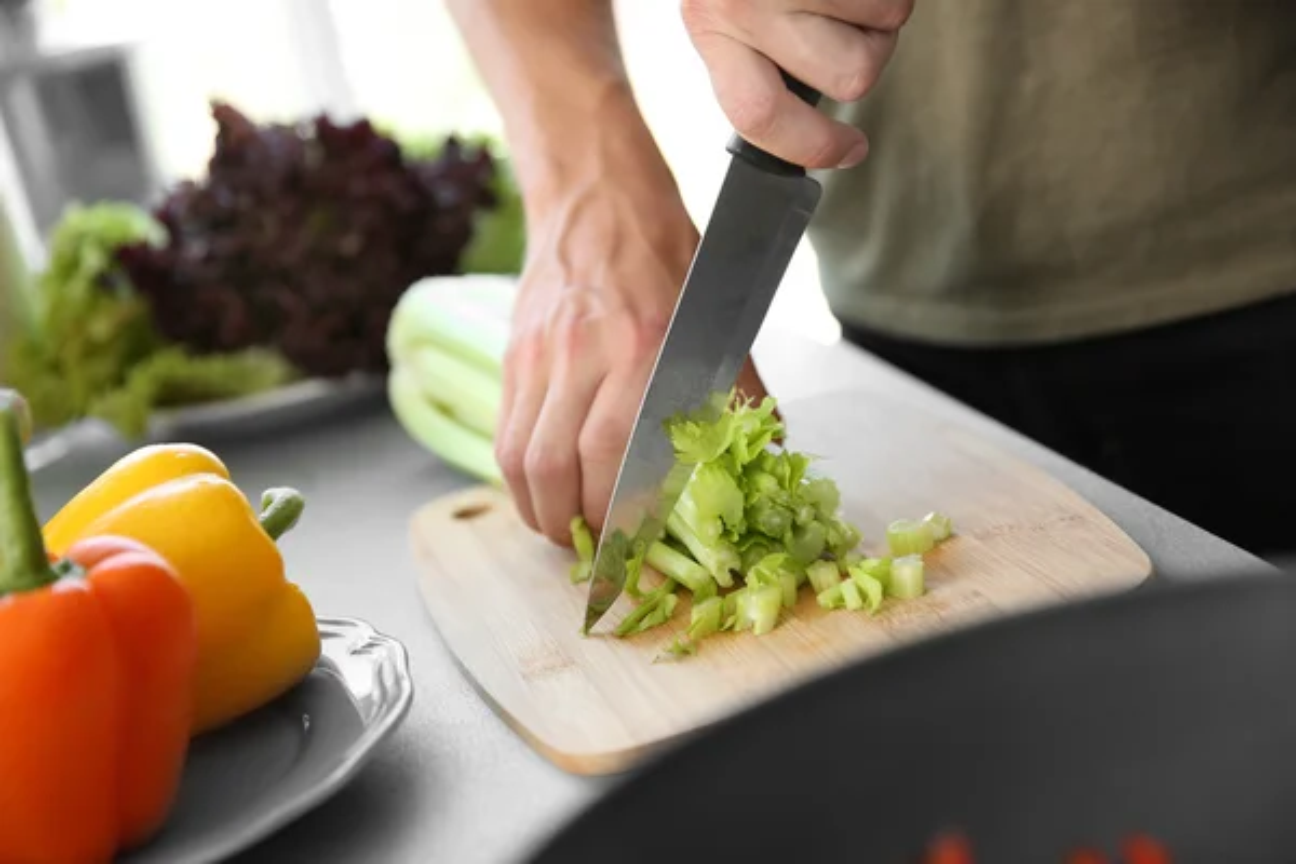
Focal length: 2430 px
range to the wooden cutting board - 90.4 centimetres
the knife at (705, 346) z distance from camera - 95.8 centimetres
